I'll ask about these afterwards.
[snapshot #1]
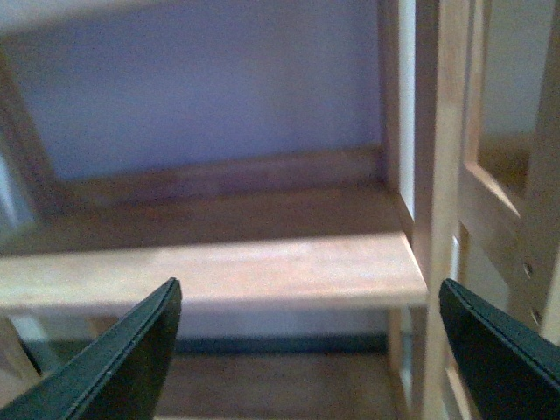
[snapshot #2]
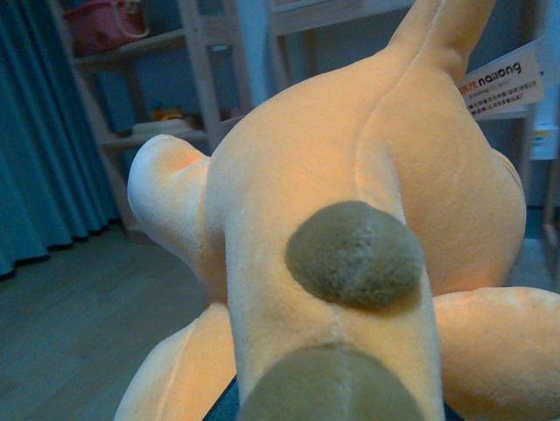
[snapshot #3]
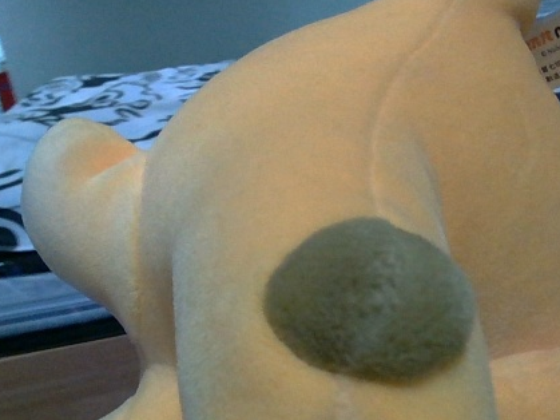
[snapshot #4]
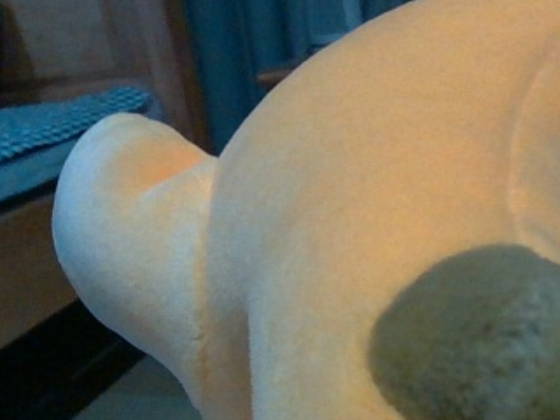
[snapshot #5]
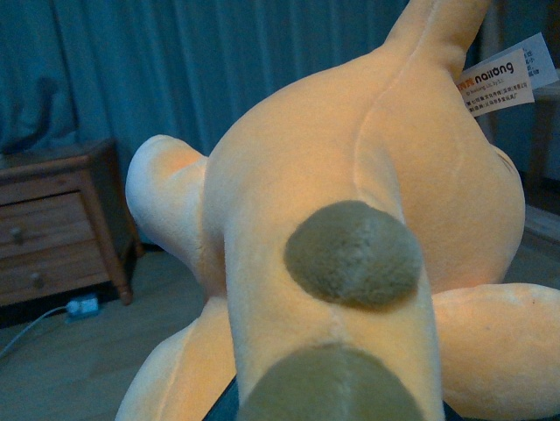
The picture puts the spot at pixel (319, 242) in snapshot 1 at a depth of 436 mm.
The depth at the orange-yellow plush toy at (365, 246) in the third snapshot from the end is 66 mm.
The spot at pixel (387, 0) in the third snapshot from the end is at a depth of 127 mm.
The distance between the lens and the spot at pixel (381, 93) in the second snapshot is 108 mm.
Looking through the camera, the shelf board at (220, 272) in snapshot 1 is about 405 mm away.
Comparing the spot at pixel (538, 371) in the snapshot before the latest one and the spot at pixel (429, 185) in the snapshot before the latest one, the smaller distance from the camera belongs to the spot at pixel (538, 371) in the snapshot before the latest one.
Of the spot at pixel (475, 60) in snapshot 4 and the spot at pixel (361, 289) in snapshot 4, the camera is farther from the spot at pixel (475, 60) in snapshot 4.
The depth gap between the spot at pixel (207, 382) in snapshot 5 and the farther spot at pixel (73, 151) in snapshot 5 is 965 mm.
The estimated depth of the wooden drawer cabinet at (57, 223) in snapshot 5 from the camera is 1012 mm.
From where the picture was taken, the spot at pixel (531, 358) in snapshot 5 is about 93 mm away.
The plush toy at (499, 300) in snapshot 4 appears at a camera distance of 61 mm.
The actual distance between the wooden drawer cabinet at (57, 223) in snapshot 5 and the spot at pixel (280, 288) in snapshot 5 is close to 1152 mm.
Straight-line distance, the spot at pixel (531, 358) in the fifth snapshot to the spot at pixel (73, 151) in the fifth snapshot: 1226 mm.
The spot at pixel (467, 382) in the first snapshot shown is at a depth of 89 mm.
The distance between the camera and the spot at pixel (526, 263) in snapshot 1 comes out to 343 mm.
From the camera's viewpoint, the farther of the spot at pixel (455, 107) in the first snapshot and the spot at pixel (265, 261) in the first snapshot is the spot at pixel (265, 261) in the first snapshot.
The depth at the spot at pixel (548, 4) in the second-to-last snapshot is 116 mm.
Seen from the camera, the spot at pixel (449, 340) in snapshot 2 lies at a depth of 99 mm.
